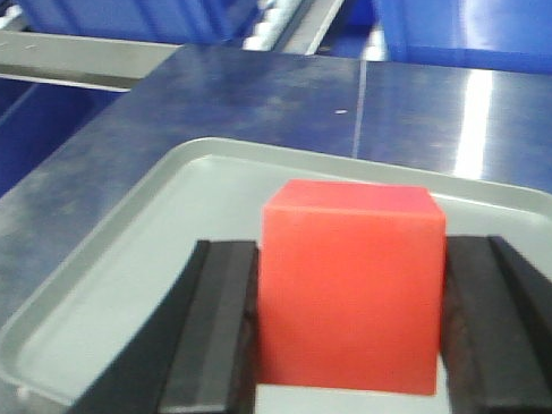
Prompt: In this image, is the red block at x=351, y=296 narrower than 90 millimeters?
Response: yes

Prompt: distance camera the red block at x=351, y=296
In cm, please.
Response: ~10.6 centimeters

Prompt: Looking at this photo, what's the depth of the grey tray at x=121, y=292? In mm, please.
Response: ~401 millimeters

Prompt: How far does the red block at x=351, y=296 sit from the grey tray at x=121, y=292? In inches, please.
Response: ~13.7 inches

